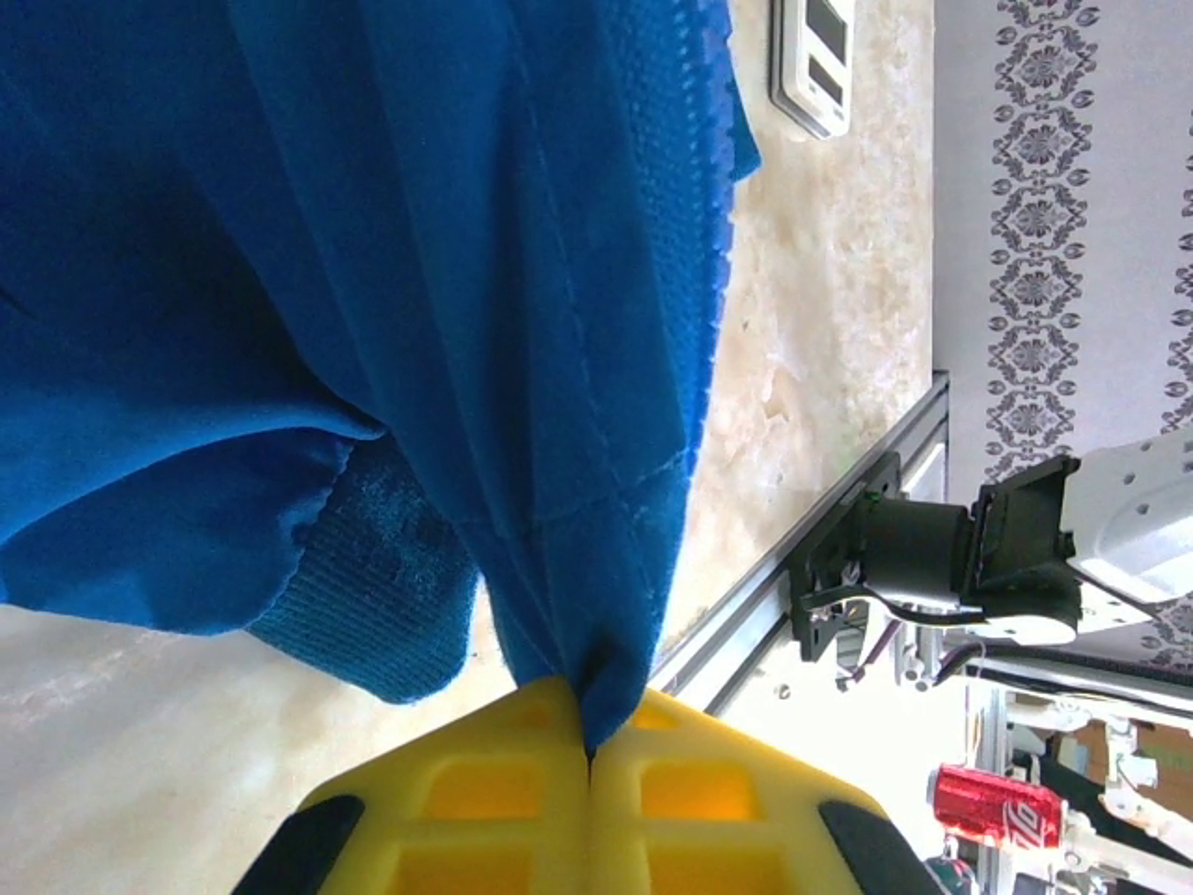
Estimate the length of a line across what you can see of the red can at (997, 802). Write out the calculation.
Actual size ≈ 6.5 cm
Edge pixels: (987, 843), (1003, 778)
Size in the image = √((1003 - 987)² + (843 - 778)²) = 67 px
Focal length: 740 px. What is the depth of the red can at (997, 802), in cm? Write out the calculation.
Distance from the camera = focal length · actual size / size in the image = 740 · 6.5 / 67 = 71.8 cm
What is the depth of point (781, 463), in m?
0.374
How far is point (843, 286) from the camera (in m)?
0.434
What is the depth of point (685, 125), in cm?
6.5
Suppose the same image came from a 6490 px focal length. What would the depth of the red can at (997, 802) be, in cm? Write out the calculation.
Distance from the camera = focal length · actual size / size in the image = 6490 · 6.5 / 67 = 629.6 cm
